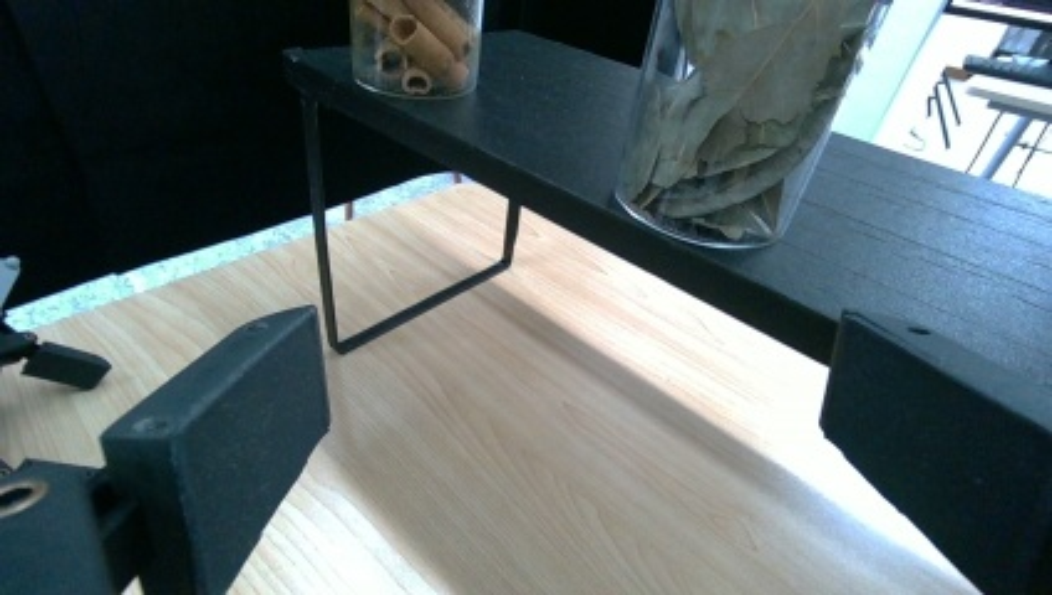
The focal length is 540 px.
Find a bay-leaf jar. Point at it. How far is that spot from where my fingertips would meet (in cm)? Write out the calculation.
Where the fingertips would meet: pixel (567, 337), depth ≈ 11.2 cm
Bay-leaf jar: pixel (750, 63), depth ≈ 15.7 cm
Forward = object depth - fingertip depth = 15.7 - 11.2 = 4.5 cm
Right of the fingertips ≈ 5.8 cm
Down from the fingertips ≈ -7.7 cm
Total distance = sqrt(forward^2 + right^2 + down^2) = sqrt(4.5^2 + 5.8^2 + (-7.7)^2) = 10.6 cm
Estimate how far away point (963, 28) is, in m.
1.85
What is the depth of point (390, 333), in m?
0.45
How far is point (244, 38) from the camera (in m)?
1.10
